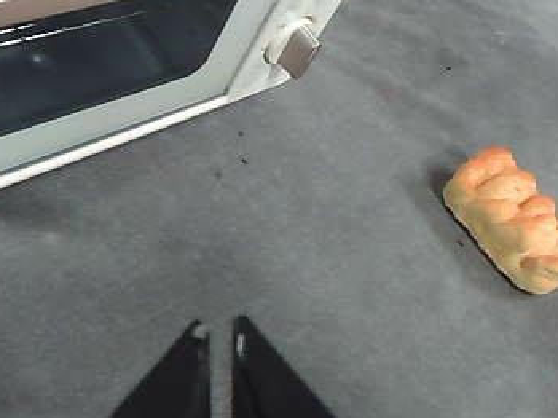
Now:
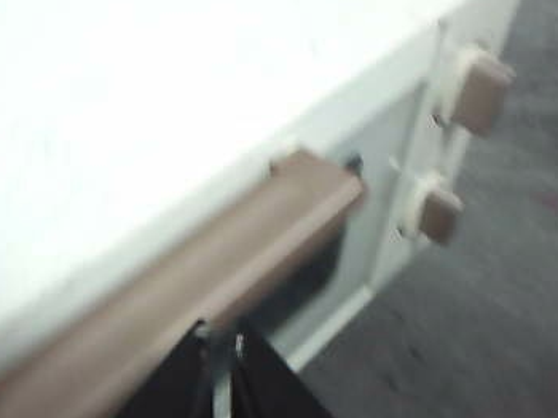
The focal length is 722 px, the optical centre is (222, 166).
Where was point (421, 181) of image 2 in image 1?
[293, 20]
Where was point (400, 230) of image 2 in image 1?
[265, 53]
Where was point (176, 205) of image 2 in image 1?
out of view
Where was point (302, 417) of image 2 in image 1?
on the gripper
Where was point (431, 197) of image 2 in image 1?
[297, 31]
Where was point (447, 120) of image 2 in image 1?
out of view
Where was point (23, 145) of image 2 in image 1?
out of view
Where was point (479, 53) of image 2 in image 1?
out of view
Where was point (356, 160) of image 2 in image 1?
out of view
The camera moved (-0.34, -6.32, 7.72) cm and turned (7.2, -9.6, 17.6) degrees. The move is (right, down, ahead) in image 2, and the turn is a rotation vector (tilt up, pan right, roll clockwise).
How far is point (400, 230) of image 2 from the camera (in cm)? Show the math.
Same point in image 1: (265, 53)
Lens distortion: small
Without the rotation = (265, 53) rotated by (-7.2, 9.6, -17.6) degrees = (363, 116)
Shift in y = 116 − 230 = -114 px
Pixels from centre = 116 − 166 = -50 px
Depth = (focal length × move down − pixels from centre × move ahead) / shift = (722 × (-6.32) − (-50) × 7.72) / (-114) = (-4563.04 − (-386)) / (-114) = -4177.04 / (-114) = 36.6 cm
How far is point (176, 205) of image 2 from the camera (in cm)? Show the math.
Same point in image 1: out of view, so can't triangulate
Depth by eye ≈ 19.2 cm
